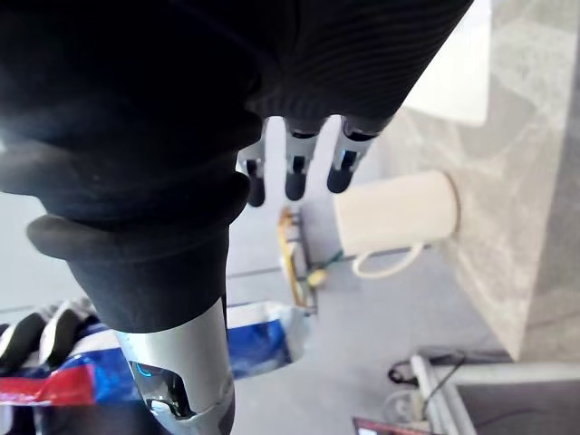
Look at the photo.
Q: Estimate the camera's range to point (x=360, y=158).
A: ~15 centimeters
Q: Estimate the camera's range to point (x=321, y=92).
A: ~8 centimeters
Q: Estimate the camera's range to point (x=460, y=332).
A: ~86 centimeters
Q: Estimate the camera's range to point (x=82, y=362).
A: ~16 centimeters
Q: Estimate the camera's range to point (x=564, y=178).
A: ~16 centimeters
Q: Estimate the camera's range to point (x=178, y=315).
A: ~7 centimeters
